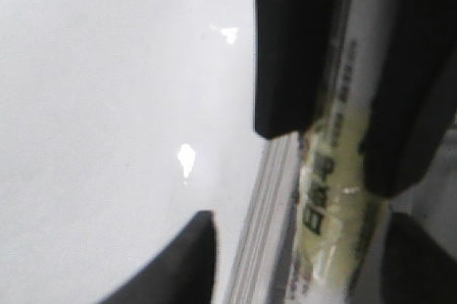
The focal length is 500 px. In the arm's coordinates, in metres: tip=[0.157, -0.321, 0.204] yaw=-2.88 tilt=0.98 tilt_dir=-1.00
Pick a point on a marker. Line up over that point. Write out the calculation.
Marker: at (325, 229)
Going straight down, the gripper lands at: (298, 248)
Offset right in the picture ≈ 0.011 m
Offset up in the picture ≈ -0.002 m
Picture right, in the arm's axes = (cos(yaw), sin(yaw)) = (cos(-2.88), sin(-2.88)) = (-0.966, -0.259)
Picture up, in the arm's axes = (-sin(yaw), cos(yaw)) = (0.259, -0.966)
Move = offset right · picture right + offset up · picture up = 0.011 · (-0.966, -0.259) + (-0.002) · (0.259, -0.966) = (-0.011, -0.001) m
Goal = tip + move = (0.157, -0.321) + (-0.011, -0.001) = (0.146, -0.322) m
Distance to move = √((-0.011)² + (-0.001)²) = 0.011 m
Lined up before the move (within 0.02 m)? 0.011 < 0.02, so yes
